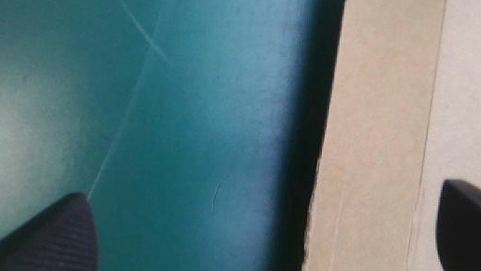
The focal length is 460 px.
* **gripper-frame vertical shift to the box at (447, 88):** down: 36 millimeters
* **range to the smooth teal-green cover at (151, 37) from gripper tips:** 201 millimeters
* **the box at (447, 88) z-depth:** 323 millimeters
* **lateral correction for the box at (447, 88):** right
